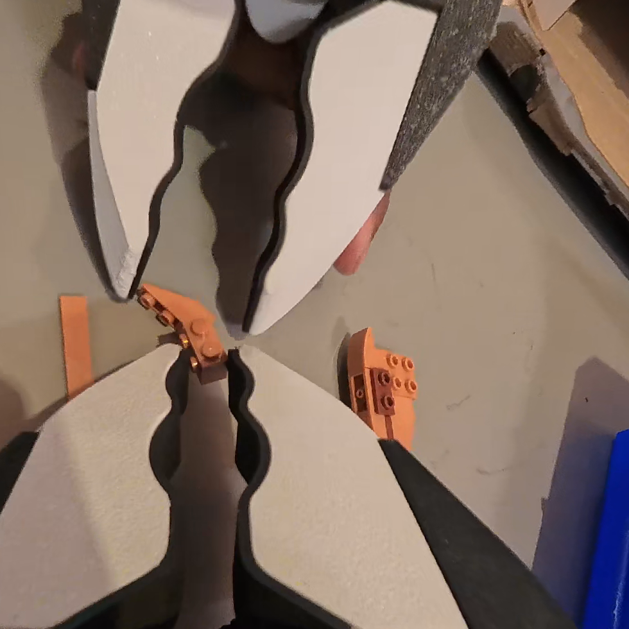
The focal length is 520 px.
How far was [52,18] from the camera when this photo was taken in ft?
0.620

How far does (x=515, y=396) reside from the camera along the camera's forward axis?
228 mm

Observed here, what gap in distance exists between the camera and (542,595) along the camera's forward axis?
0.237 feet

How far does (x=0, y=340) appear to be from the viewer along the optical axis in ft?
0.443

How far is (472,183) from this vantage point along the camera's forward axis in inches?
10.57

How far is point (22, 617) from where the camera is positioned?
5.3cm

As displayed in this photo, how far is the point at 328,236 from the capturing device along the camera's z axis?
15.3cm

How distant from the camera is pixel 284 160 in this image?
0.713 ft

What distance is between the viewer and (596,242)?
297 millimetres
